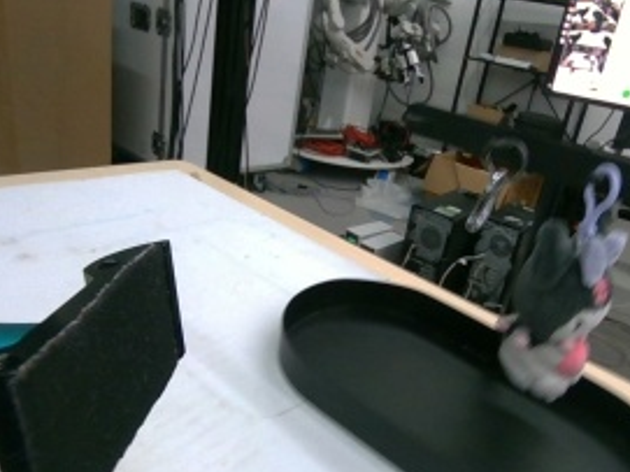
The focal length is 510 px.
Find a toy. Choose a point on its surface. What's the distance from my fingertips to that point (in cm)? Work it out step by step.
Where the fingertips would meet: at (405, 268), depth ≈ 11.2 cm
Toy: at (561, 289), depth ≈ 30.6 cm
Ahead = object depth - fingertip depth = 30.6 - 11.2 = 19.4 cm
Right of the fingertips ≈ 11.0 cm
Down from the fingertips ≈ 2.4 cm
Straight-line distance = √(ahead² + right² + down²) = √(19.4² + 11.0² + 2.4²) = 22.4 cm
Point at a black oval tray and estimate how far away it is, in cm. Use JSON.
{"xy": [387, 356], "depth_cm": 40.8}
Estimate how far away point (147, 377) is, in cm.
8.1
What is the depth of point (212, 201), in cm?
65.1
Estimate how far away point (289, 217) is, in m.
0.703
